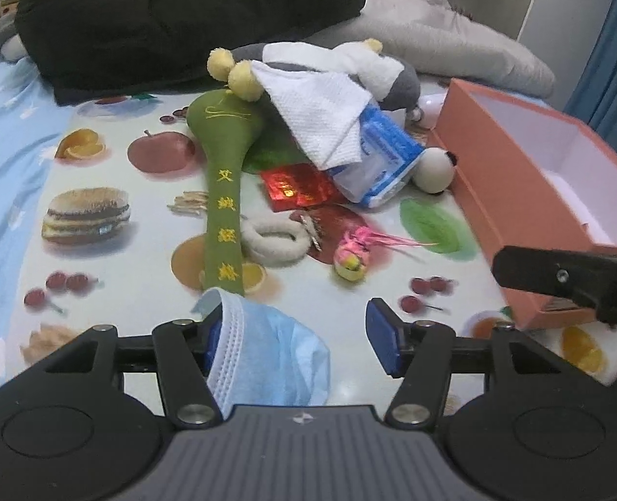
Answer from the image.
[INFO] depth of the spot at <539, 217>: 11 inches.
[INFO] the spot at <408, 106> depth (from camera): 20 inches.
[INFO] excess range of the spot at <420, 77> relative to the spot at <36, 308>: 20 inches.
